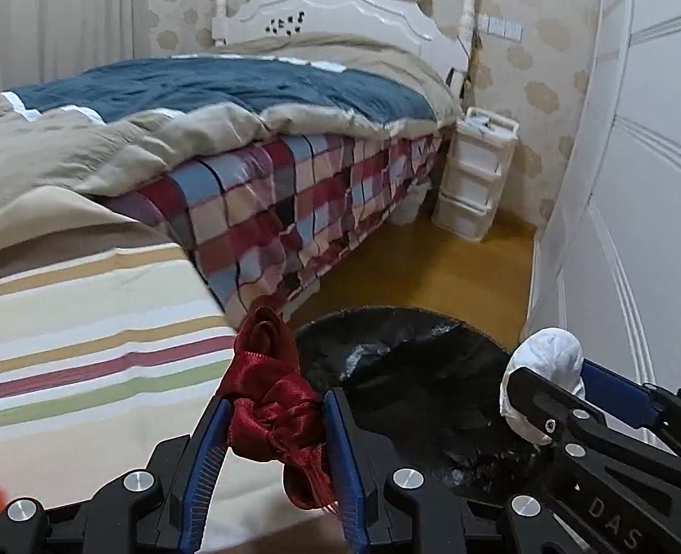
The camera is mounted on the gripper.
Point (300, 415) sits 10.7 cm from the camera.
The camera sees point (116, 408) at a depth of 17.4 cm.
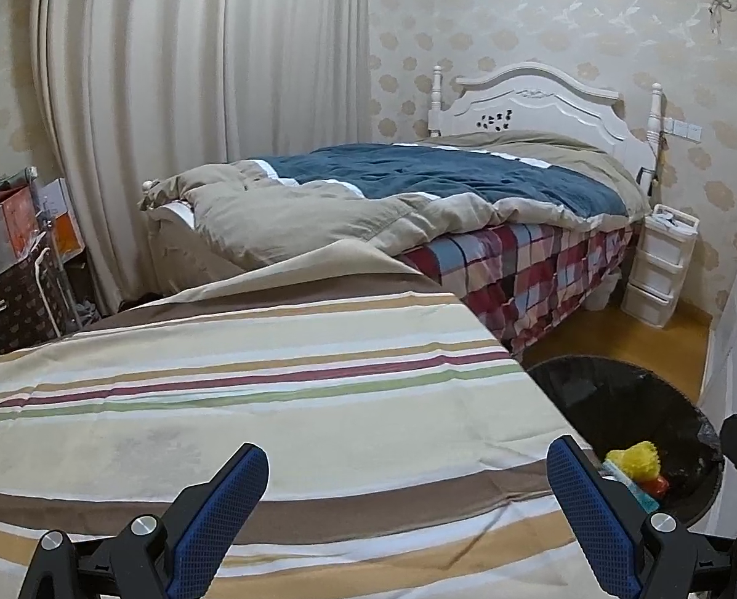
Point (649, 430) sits 37.1 cm from the camera.
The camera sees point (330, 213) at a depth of 56.3 cm.
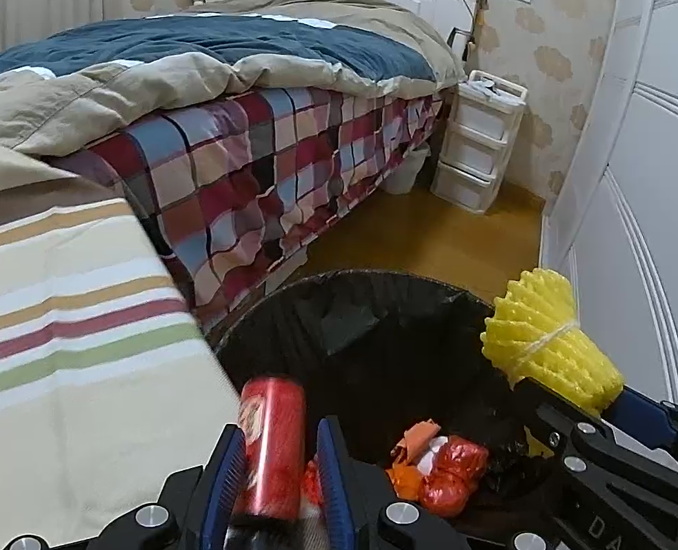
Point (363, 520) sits 7.3 cm from the camera.
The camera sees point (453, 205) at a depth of 181.0 cm.
